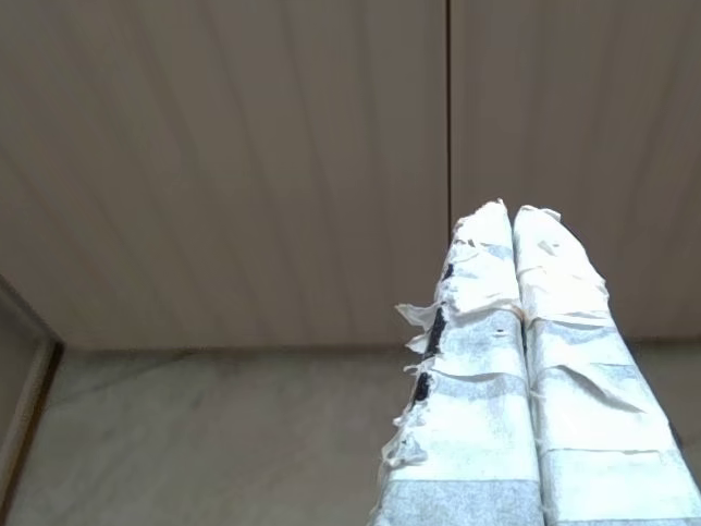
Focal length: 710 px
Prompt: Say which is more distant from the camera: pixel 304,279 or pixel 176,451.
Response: Pixel 176,451 is farther.

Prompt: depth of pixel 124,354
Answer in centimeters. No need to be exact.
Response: Its depth is about 90 centimetres.

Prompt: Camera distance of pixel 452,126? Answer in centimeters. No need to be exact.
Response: 51 centimetres or so.

